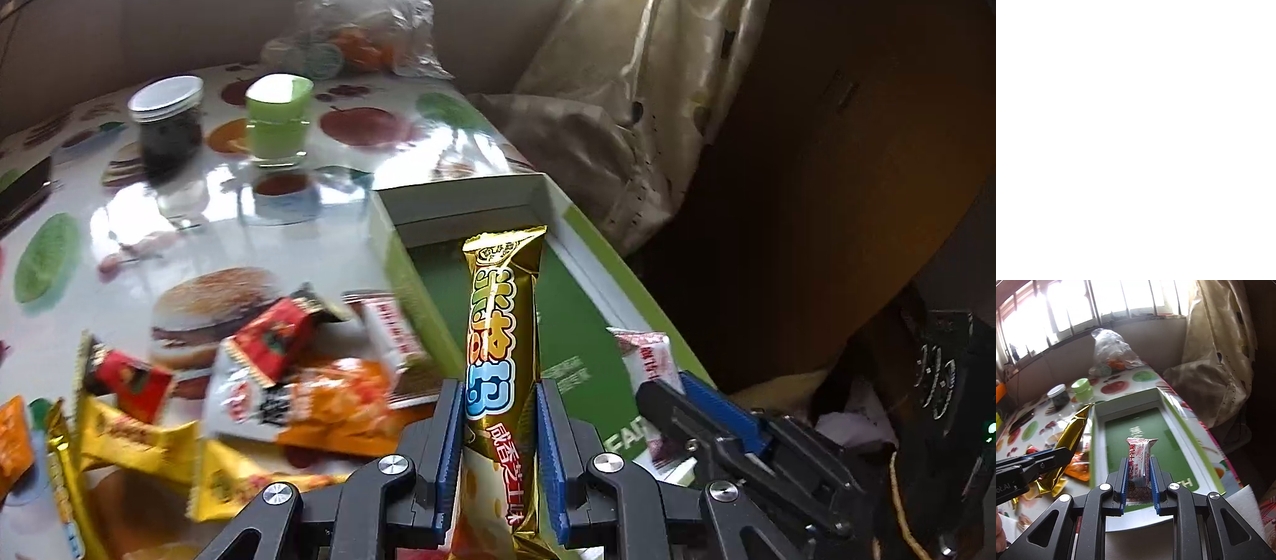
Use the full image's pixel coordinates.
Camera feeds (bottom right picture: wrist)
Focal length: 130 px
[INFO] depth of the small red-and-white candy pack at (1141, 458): 12 cm
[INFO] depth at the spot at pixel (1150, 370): 47 cm
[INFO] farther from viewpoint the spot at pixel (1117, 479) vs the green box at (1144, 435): the green box at (1144, 435)
